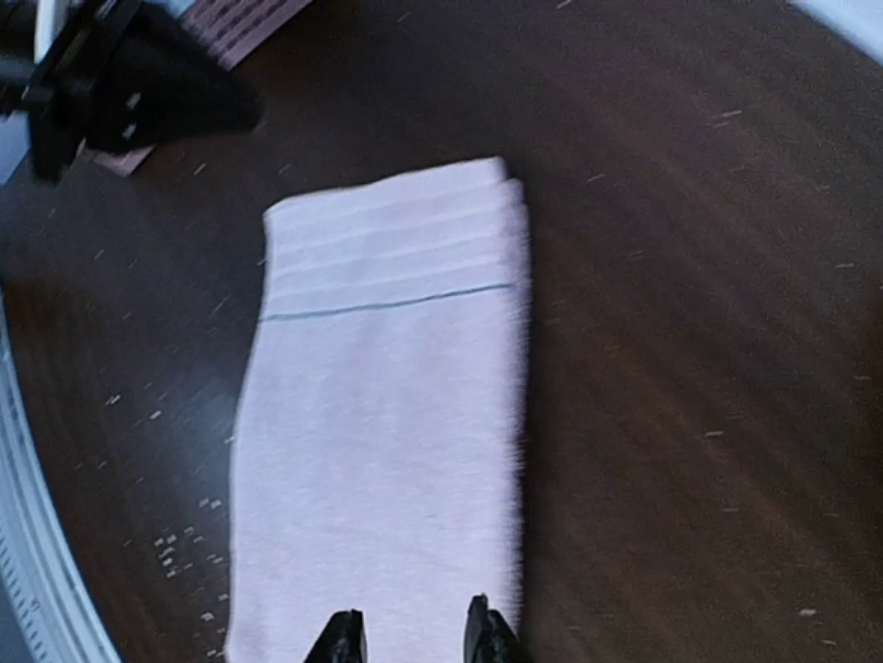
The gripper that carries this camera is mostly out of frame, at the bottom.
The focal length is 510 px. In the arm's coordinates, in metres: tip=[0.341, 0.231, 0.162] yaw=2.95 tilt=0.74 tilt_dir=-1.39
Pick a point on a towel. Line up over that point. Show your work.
Towel: at (375, 505)
Spot straight below the gripper: (518, 549)
Error right in the image ~ -0.073 m
Error up in the image ~ 0.025 m
Image right, in the arm's axes = (cos(yaw), sin(yaw)) = (cos(2.95), sin(2.95)) = (-0.982, 0.190)
Image up, in the arm's axes = (-sin(yaw), cos(yaw)) = (-0.190, -0.982)
Move = error right * image right + error up * image up = -0.073 * (-0.982, 0.190) + 0.025 * (-0.190, -0.982) = (0.067, -0.038) m
New position = tip + move = (0.341, 0.231) + (0.067, -0.038) = (0.408, 0.193) m
Length of the move = sqrt(0.067**2 + (-0.038)**2) = 0.077 m
Already lined up (within 0.02 m)? 0.077 >= 0.02, so no
